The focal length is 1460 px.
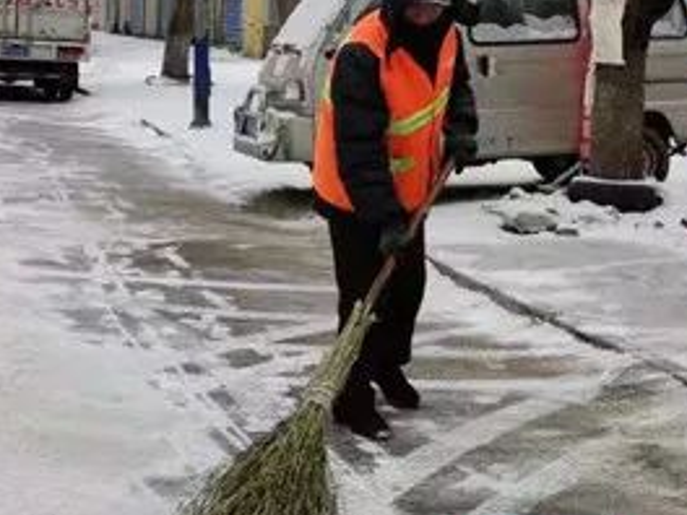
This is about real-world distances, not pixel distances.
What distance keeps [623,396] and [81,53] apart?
54.8ft

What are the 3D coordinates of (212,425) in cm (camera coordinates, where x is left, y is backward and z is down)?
(48, -533, 61)

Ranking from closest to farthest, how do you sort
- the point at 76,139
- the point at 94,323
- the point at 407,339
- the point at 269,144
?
the point at 407,339 → the point at 94,323 → the point at 269,144 → the point at 76,139

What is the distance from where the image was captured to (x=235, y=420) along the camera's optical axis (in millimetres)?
5415

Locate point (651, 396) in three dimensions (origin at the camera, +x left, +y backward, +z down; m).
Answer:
(-1.24, -6.04, 0.56)

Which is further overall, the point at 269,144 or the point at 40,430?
the point at 269,144

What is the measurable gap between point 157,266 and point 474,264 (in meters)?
1.91

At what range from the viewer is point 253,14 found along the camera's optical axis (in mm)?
40221

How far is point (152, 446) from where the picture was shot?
506 cm

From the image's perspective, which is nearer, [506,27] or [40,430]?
[40,430]

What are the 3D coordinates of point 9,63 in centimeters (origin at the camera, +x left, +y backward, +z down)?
(495, -2119, -286)

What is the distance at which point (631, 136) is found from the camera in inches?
419

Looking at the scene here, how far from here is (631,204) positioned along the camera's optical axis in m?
10.6

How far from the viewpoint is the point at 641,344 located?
6.89 metres

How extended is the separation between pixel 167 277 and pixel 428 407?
2.91 meters

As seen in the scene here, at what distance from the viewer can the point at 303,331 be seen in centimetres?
701

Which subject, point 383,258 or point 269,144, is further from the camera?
point 269,144

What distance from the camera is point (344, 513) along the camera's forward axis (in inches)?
177

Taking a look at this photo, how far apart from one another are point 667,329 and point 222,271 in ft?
8.65

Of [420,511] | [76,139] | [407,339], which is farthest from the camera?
[76,139]

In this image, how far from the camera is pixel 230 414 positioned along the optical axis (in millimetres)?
5483

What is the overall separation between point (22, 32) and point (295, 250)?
1298 centimetres

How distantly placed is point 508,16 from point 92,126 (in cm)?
784
